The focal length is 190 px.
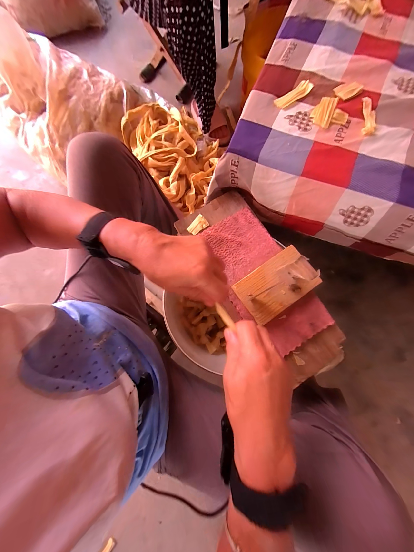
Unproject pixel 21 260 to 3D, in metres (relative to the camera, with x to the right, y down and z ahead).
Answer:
(-0.711, -0.060, 0.715)

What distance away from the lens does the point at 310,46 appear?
0.371m

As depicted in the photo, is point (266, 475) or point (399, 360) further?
point (399, 360)

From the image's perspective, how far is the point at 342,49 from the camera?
0.363 metres

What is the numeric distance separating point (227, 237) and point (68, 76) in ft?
2.565

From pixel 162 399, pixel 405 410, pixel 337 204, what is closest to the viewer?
pixel 162 399

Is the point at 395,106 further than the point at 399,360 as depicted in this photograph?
No

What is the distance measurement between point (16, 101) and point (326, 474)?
45.77 inches

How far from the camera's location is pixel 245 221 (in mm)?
394

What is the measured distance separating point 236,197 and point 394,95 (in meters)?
0.335

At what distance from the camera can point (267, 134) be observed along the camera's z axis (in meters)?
0.335

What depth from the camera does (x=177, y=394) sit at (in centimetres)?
34.7

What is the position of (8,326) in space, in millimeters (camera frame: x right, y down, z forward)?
(-190, 48, 179)

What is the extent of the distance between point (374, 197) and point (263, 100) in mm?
266

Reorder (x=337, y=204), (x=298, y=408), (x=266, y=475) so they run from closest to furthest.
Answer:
1. (x=266, y=475)
2. (x=337, y=204)
3. (x=298, y=408)

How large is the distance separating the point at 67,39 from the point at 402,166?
1571 mm

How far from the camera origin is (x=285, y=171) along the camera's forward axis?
1.068 ft

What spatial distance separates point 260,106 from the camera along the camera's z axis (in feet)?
1.138

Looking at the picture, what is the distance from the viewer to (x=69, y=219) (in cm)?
23.6

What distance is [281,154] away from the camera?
325mm

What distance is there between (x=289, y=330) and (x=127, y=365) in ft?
0.926

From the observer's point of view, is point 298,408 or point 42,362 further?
point 298,408

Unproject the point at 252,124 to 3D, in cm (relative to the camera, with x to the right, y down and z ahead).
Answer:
(8.3, -27.8, 34.1)
